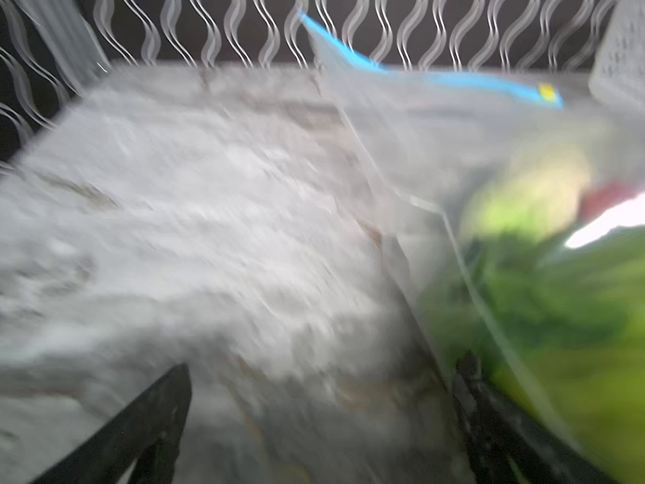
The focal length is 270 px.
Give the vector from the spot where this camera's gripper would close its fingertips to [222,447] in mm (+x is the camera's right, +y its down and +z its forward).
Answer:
(-42, 36, 23)

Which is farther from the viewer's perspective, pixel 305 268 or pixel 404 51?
pixel 404 51

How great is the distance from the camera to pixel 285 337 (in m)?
0.148

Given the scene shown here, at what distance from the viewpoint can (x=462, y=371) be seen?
99 millimetres

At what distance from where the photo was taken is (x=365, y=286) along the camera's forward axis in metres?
0.168

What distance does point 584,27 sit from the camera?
390 millimetres

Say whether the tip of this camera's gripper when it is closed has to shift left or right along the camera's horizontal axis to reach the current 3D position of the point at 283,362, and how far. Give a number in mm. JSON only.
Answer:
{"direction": "left", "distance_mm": 19}

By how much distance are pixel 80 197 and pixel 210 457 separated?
0.636 ft

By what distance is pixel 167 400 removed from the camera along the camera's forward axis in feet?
0.280

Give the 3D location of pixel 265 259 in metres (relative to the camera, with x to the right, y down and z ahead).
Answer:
(-0.037, 0.010, 0.175)

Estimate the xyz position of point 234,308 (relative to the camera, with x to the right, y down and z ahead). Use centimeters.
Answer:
(-5.0, 3.5, 15.6)

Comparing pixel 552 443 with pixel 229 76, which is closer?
pixel 552 443

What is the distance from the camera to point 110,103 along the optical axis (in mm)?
281

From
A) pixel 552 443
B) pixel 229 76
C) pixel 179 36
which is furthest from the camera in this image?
pixel 179 36

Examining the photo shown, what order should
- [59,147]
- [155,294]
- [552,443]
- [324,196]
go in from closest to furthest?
[552,443] < [155,294] < [324,196] < [59,147]

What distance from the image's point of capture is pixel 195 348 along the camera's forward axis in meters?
0.142

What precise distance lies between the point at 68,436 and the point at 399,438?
5.58 inches

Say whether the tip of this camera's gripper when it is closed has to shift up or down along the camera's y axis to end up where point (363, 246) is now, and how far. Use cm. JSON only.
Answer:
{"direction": "up", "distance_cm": 4.3}

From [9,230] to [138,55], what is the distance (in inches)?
12.32

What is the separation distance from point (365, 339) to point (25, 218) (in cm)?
24.0

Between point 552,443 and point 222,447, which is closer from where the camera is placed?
point 552,443

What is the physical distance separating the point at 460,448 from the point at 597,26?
0.589 metres

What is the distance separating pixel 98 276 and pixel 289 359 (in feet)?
0.408

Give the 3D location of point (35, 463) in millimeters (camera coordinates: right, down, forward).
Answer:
(-115, 83, 114)

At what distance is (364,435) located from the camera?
0.124m

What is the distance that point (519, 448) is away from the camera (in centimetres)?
6.8

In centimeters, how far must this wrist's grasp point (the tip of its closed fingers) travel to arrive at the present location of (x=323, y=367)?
4.5
